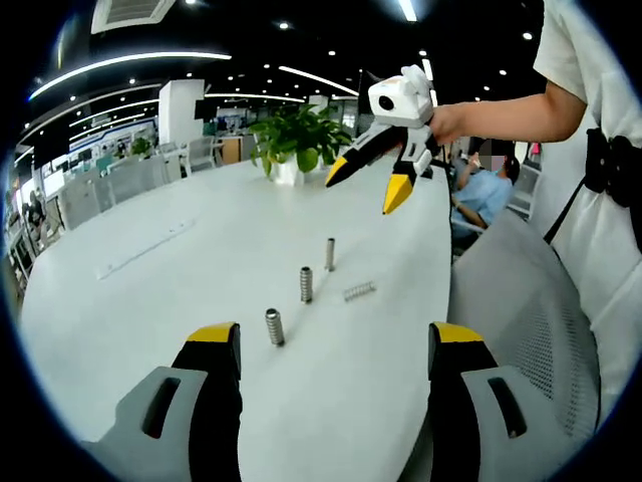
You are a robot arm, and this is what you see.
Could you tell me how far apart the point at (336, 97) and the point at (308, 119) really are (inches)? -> 242.9
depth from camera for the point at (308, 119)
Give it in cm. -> 63.3
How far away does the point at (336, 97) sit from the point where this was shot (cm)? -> 550.4
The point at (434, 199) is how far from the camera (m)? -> 0.746
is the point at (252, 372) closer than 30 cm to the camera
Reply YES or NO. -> YES
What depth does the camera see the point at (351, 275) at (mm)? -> 343
